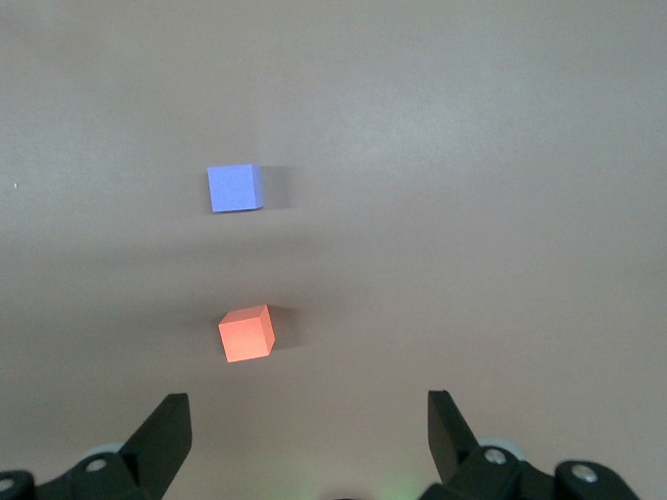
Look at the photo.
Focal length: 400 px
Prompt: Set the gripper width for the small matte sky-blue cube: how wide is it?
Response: 7 cm.

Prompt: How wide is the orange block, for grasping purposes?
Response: 7 cm.

